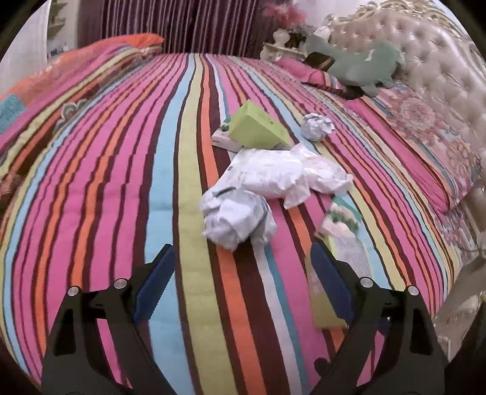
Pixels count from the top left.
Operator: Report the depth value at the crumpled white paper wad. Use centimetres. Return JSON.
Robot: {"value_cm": 14.5}
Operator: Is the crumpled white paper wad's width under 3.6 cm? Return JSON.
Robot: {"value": false}
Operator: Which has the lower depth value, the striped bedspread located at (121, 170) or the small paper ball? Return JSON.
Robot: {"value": "striped bedspread"}
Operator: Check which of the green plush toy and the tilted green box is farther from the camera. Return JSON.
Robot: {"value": "green plush toy"}
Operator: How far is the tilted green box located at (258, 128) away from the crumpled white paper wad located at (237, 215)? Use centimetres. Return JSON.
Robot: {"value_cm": 14.9}
